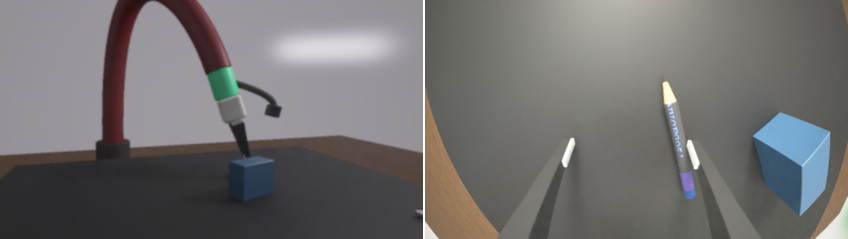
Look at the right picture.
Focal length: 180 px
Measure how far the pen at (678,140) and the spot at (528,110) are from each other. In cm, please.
~10.0 cm.
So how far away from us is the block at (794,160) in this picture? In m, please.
~0.078 m.
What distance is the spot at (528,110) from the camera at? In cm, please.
~10.6 cm.
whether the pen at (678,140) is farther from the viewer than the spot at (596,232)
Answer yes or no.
No.
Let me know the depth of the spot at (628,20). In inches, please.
~3.8 in.
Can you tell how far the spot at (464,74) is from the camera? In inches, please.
~3.7 in.
